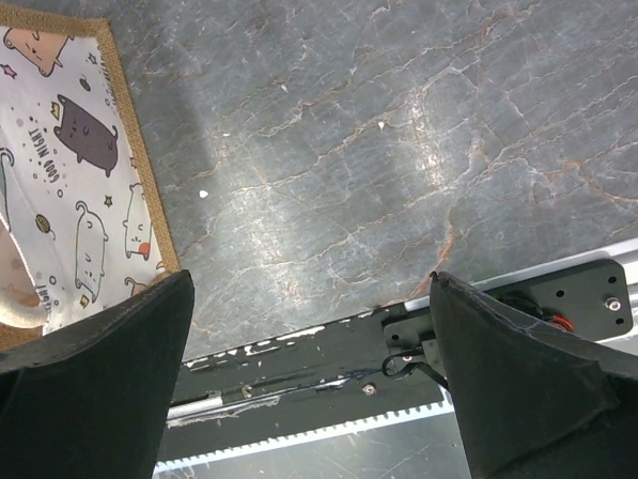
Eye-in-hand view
**Question:** Compare the depth of the spot at (x=626, y=234) and the spot at (x=240, y=368); which is closer to the camera? Answer in a sentence.
**Answer:** The spot at (x=626, y=234) is closer to the camera.

**Question:** What distance separates the spot at (x=357, y=122) from the spot at (x=52, y=51) (centimetres)? Tell me briefly.
**Answer:** roughly 21.3 centimetres

**Question:** Could you check if the spot at (x=357, y=122) is closer to the camera than 20 centimetres? Return a boolean.
**Answer:** false

**Question:** What depth would a depth sensor at the camera report for the spot at (x=52, y=51) (centimetres)? Tell me briefly.
**Answer:** Approximately 26.7 centimetres.

**Question:** Is the distance from the camera to the spot at (x=83, y=470) greater than the distance to the spot at (x=142, y=220)? Return a boolean.
**Answer:** false

**Question:** Is the spot at (x=525, y=126) more than 20 centimetres from where the picture was taken? Return a boolean.
**Answer:** true

**Question:** Estimate how far the spot at (x=83, y=470) lies from the spot at (x=240, y=368) in the physical scene. Answer in centimetres. Tell me briefly.
**Answer:** Around 34.6 centimetres, point to point.

